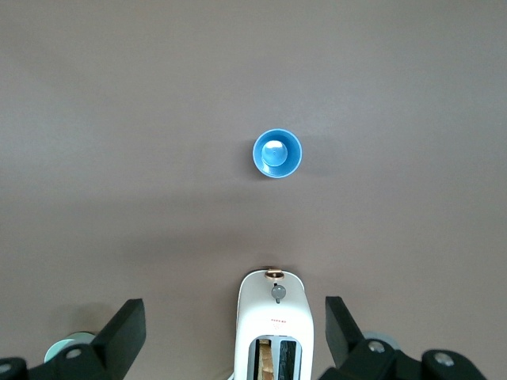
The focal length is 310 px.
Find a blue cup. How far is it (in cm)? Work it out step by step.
Pixel: (277, 148)
Endpoints: (277, 129), (277, 177)
Apparent size = 177 − 129 = 48 px
Actual size ≈ 9.0 cm
Depth = focal length × actual size / apparent size = 310 × 9.0 / 48 = 58.1 cm
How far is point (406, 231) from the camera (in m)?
0.64
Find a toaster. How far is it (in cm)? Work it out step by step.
Pixel: (273, 350)
Endpoints: (236, 324), (312, 324)
Apparent size = 312 − 236 = 76 px
Actual size ≈ 13.0 cm
Depth = focal length × actual size / apparent size = 310 × 13.0 / 76 = 53.0 cm
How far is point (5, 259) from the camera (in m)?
0.67
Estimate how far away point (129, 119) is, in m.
0.62
